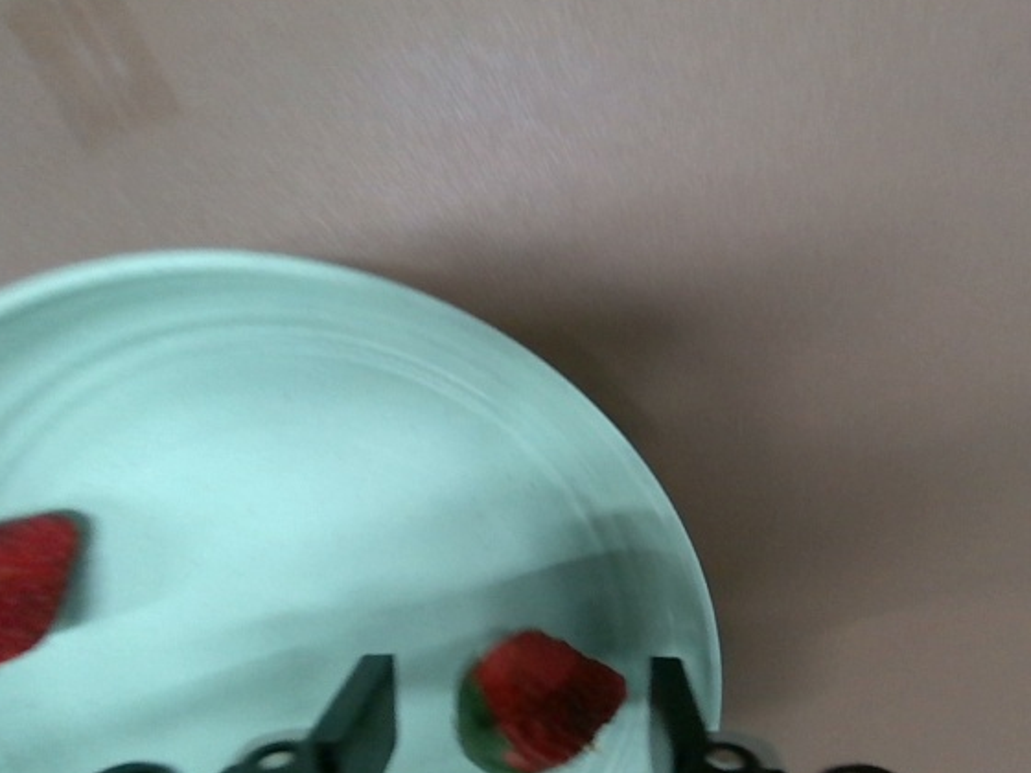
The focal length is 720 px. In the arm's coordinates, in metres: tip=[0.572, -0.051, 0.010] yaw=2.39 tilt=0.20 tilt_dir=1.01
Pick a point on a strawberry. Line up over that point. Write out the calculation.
Strawberry: pixel (538, 707)
Going straight down, the gripper lands at: (520, 691)
Gap right in the picture ≈ 0.004 m
Gap up in the picture ≈ 0.003 m
Picture right, in the arm's axes = (cos(yaw), sin(yaw)) = (cos(2.39), sin(2.39)) = (-0.731, 0.683)
Picture up, in the arm's axes = (-sin(yaw), cos(yaw)) = (-0.683, -0.731)
Move = gap right · picture right + gap up · picture up = 0.004 · (-0.731, 0.683) + 0.003 · (-0.683, -0.731) = (-0.005, 0.001) m
New position = tip + move = (0.572, -0.051) + (-0.005, 0.001) = (0.567, -0.050) m
Distance to move = √((-0.005)² + 0.001²) = 0.005 m
Already lined up (within 0.02 m)? 0.005 < 0.02, so yes
